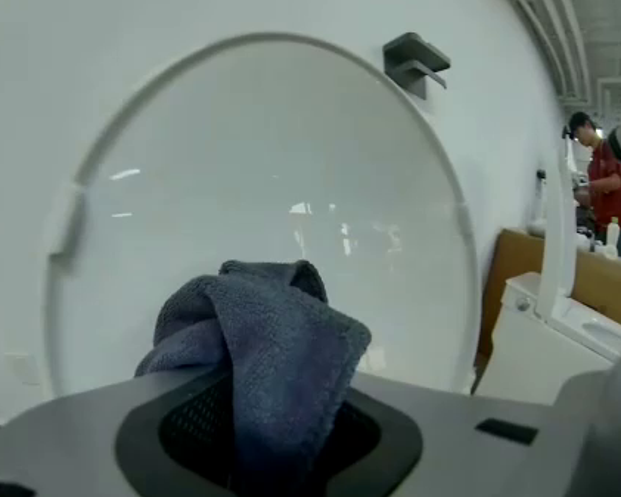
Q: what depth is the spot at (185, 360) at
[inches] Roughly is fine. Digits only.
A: 3
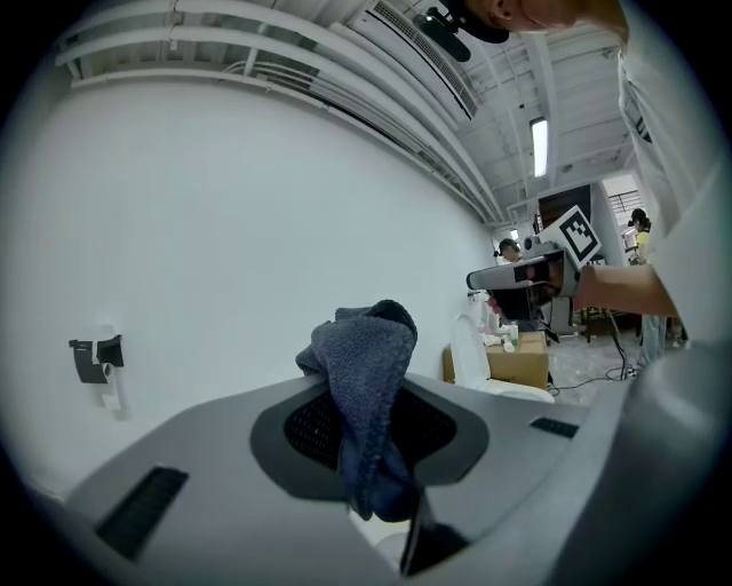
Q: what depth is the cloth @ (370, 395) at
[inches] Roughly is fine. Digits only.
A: 3
